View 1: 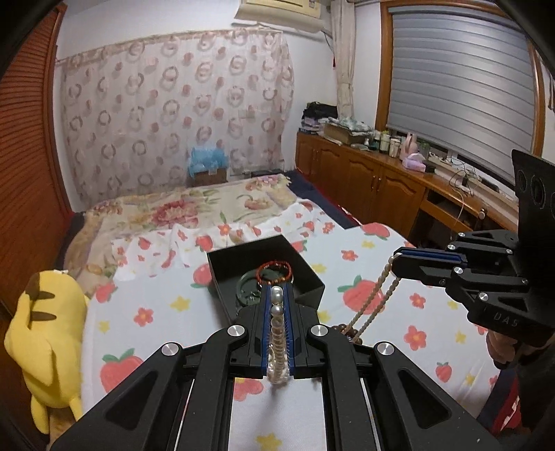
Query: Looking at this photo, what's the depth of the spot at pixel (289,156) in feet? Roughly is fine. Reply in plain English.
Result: I'd say 7 feet.
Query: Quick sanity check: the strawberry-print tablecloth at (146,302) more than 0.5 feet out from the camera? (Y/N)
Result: Y
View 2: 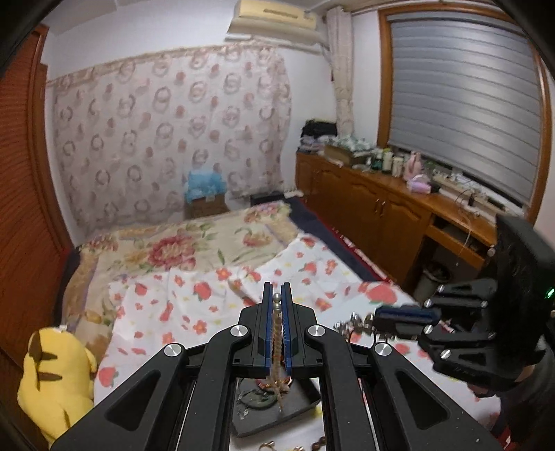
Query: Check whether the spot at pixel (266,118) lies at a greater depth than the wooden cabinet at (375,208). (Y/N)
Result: Y
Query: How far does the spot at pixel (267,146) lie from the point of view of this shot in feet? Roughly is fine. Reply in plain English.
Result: Approximately 6 feet.
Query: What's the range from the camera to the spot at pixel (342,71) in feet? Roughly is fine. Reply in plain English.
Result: Close to 5 feet.
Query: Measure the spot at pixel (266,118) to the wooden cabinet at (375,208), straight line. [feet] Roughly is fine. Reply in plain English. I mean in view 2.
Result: Around 4 feet.
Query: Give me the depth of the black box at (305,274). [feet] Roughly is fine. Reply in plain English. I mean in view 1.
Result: I'd estimate 1 foot.
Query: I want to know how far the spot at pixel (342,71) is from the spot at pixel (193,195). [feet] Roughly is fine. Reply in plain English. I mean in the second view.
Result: Around 6 feet, point to point.
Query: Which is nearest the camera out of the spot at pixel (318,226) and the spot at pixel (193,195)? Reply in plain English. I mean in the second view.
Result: Should be the spot at pixel (318,226).
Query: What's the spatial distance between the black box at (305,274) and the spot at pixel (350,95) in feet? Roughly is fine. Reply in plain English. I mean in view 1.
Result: Straight line: 7 feet.
